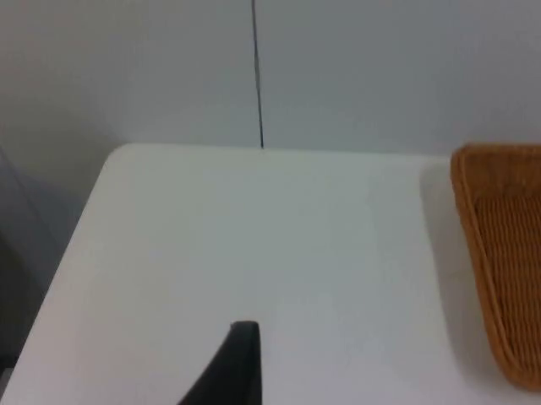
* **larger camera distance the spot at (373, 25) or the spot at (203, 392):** the spot at (373, 25)
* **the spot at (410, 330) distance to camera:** 0.537m
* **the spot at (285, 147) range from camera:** 0.723m
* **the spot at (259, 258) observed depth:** 0.602m
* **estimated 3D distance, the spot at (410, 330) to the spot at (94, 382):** 0.319m
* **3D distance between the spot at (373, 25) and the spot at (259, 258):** 0.291m
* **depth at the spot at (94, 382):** 0.506m
